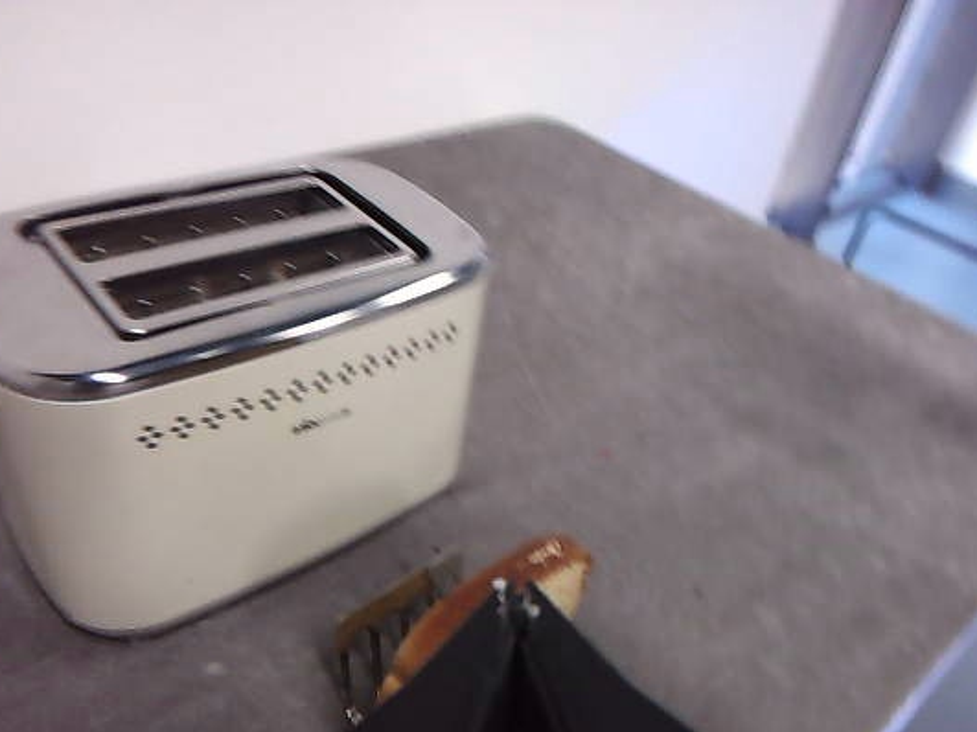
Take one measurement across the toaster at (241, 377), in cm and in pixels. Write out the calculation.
True span ≈ 21.4 cm
Edges: (173, 186), (308, 561)
Apparent span = √((308 - 173)² + (561 - 186)²) = 399 px
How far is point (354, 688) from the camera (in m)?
0.439
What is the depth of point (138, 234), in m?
0.428
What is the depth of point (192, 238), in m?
0.447
